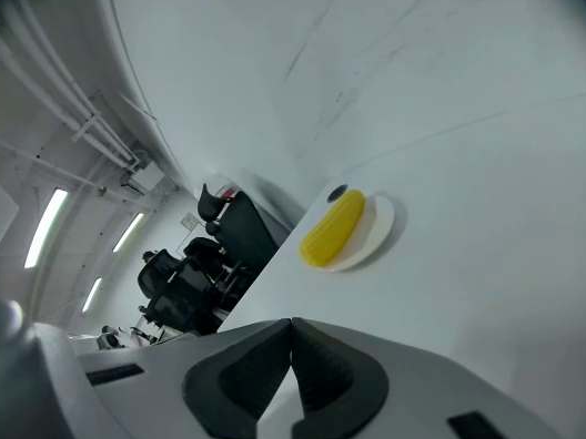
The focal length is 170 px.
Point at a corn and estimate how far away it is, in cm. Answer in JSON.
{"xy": [330, 235], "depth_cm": 25.2}
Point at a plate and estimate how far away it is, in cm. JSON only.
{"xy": [374, 225], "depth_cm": 23.4}
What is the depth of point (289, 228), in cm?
142.9
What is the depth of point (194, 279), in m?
1.075
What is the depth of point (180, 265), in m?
1.012
